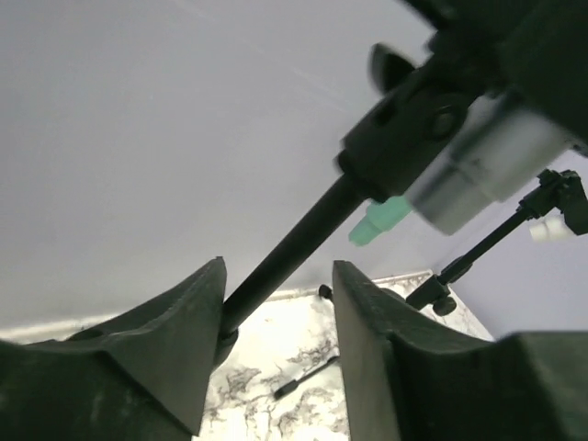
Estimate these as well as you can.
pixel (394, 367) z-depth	0.060 m
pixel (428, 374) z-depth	0.046 m
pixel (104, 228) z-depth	0.226 m
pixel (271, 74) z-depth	0.208 m
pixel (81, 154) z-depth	0.181 m
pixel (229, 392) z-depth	0.305 m
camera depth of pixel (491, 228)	0.841 m
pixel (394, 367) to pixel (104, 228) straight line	0.217 m
